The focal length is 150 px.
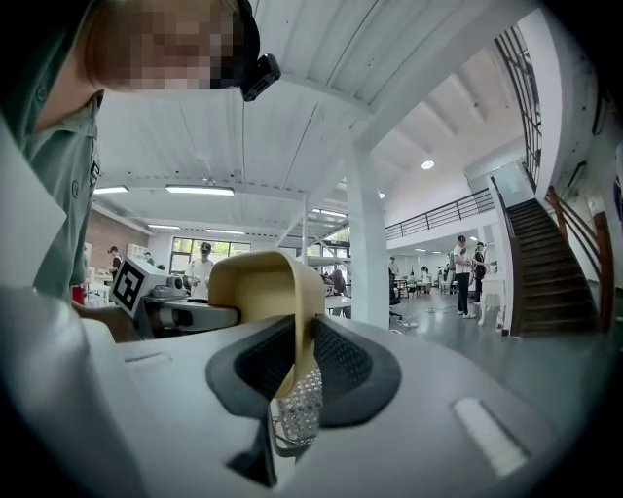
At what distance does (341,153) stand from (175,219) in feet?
16.891

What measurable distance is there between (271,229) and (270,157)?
278.5 centimetres

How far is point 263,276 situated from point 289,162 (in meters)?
2.271

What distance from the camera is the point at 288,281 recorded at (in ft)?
0.479

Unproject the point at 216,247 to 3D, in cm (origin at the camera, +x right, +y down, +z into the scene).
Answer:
(-329.9, 11.2, 473.5)

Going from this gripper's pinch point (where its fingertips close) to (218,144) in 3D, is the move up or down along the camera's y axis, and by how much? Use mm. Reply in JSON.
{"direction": "up", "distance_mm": 1396}

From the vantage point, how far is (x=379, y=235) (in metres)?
1.206

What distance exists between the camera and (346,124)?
1.365 metres

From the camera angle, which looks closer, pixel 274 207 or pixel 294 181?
pixel 294 181

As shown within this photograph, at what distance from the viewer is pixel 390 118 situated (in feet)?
3.280

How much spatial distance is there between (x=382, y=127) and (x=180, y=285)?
1.778 meters

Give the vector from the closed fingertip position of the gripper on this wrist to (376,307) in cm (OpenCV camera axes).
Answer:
(53.6, 45.1, 95.0)

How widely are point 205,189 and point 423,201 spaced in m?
6.726

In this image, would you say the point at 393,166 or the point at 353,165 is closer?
the point at 353,165

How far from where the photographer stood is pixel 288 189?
2.745 meters

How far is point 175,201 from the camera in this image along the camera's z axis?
2.919m

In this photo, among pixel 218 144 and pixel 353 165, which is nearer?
pixel 353 165

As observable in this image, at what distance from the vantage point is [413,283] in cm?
469.2

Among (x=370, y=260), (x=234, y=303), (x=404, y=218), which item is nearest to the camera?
(x=234, y=303)

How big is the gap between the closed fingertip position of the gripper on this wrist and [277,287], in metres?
0.052

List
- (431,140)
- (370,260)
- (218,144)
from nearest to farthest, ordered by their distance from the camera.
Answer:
(370,260) < (218,144) < (431,140)

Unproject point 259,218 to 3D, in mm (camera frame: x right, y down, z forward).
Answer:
(-1480, -773, 4197)

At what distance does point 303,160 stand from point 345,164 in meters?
0.767

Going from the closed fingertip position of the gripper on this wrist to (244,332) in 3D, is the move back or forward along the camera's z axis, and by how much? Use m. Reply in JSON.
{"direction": "back", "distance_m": 0.034}

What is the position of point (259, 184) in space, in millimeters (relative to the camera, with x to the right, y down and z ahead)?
(-930, -1119, 2552)

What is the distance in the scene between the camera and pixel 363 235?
1174 mm

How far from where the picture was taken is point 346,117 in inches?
50.41
